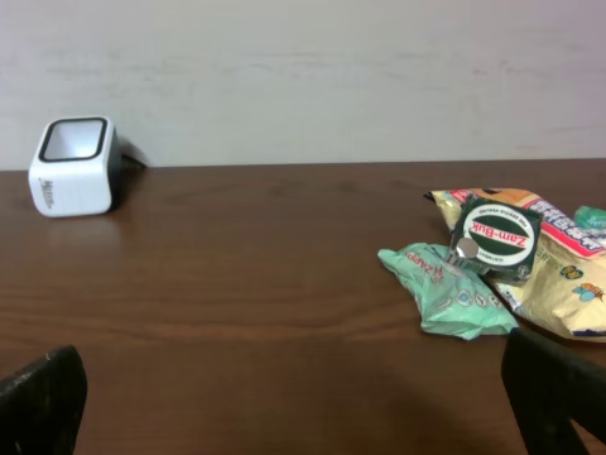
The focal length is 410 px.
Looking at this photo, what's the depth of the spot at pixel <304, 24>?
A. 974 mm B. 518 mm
B
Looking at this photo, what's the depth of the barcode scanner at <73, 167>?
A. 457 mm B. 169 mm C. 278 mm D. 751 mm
A
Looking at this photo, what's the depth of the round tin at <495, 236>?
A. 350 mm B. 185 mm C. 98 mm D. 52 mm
A
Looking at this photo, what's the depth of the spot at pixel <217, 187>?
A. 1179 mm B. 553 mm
B
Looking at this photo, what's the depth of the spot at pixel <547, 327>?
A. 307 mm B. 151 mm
A
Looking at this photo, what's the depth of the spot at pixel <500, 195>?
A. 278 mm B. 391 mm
B
